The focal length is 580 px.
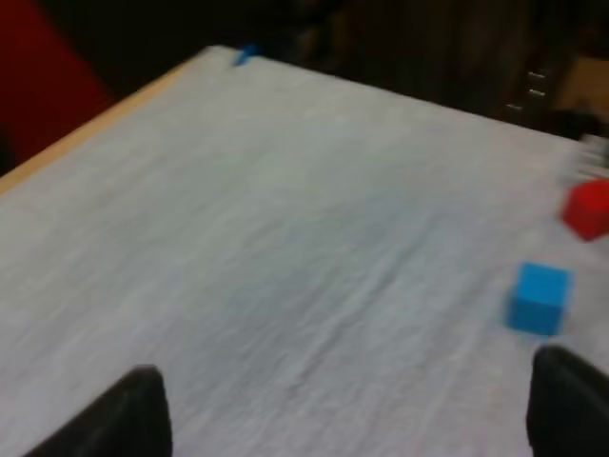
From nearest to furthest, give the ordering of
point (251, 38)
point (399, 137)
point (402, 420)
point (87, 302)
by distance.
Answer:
point (402, 420) → point (87, 302) → point (399, 137) → point (251, 38)

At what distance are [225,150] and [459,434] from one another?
41.6 centimetres

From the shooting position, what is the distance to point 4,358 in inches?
19.29

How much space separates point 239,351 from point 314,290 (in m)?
0.089

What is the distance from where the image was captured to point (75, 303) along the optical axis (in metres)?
0.531

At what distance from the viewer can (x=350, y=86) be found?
780 millimetres

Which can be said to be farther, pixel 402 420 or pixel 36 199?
pixel 36 199

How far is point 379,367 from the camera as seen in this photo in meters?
0.466

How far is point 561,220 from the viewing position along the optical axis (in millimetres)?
570

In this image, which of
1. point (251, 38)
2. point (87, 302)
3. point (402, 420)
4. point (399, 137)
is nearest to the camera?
point (402, 420)

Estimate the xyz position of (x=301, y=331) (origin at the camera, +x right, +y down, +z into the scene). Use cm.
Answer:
(-1.3, 8.0, 49.7)

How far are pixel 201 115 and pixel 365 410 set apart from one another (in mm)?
447

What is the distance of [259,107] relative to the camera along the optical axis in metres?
0.752

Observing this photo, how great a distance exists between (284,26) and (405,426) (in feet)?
2.731

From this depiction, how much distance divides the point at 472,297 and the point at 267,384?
19.3 cm

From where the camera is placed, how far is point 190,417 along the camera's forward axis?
1.462 feet

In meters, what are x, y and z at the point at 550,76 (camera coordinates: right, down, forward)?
(0.474, -0.329, 1.186)

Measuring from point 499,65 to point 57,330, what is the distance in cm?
91.2

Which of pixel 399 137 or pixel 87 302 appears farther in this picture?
pixel 399 137

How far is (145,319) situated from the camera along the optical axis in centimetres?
51.5

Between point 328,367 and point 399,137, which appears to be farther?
point 399,137

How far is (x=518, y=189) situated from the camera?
60.7cm

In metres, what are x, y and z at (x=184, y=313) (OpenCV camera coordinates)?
(-0.118, 0.067, 0.518)
